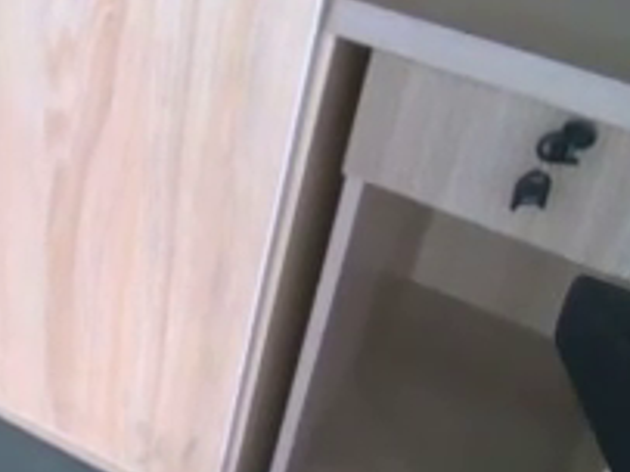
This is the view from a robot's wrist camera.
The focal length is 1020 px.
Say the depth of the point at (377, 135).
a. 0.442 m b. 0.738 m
b
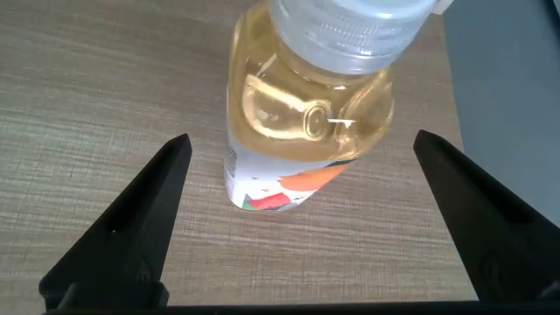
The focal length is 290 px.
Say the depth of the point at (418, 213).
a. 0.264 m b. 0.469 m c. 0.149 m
a
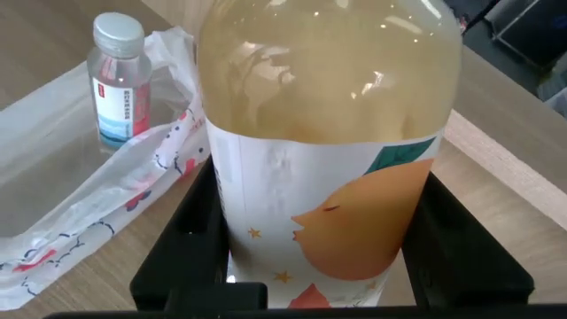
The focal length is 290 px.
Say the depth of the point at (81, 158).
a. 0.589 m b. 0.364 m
b
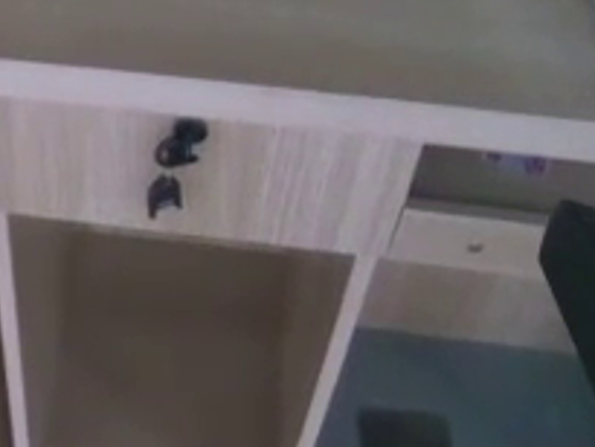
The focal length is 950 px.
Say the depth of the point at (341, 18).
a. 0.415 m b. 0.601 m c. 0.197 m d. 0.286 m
b
